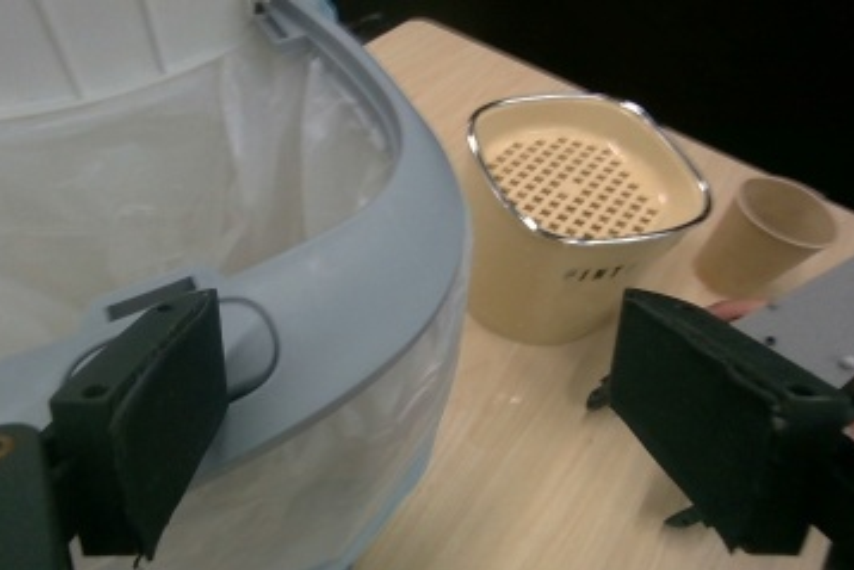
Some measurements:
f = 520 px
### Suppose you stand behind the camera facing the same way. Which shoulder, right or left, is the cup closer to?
right

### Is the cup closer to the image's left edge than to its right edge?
no

